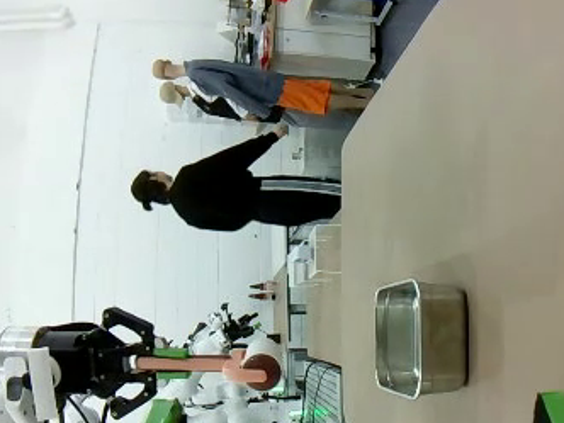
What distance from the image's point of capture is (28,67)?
17.064 ft

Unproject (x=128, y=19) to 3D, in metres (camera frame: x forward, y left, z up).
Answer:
(5.459, 1.459, 1.777)

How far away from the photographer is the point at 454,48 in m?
0.664

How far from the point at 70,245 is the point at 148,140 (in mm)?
1115

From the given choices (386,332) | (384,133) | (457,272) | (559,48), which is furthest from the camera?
(384,133)

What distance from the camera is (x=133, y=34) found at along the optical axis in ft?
17.798

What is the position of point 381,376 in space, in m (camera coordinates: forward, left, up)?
(0.736, -0.120, -0.204)

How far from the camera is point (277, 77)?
4.349 meters

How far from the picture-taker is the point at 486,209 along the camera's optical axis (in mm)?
569

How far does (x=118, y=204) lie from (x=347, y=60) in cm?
222.7

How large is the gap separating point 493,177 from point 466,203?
0.071 metres

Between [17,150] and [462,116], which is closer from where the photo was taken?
[462,116]

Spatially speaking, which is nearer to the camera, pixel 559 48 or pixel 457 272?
pixel 559 48

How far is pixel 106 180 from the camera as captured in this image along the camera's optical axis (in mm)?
5137

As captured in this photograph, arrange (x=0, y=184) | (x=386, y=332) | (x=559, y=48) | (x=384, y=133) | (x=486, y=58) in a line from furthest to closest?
(x=0, y=184), (x=384, y=133), (x=386, y=332), (x=486, y=58), (x=559, y=48)

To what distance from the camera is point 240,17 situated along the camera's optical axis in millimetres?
4950

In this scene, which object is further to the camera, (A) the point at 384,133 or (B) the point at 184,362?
(A) the point at 384,133

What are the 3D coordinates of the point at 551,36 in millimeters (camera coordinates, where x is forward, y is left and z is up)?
(449, -211, 144)

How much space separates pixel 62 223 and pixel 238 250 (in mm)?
1529

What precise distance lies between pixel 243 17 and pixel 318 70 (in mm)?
868

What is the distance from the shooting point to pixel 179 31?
5.502 meters

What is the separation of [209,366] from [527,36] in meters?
0.482

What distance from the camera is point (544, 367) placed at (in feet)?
1.444
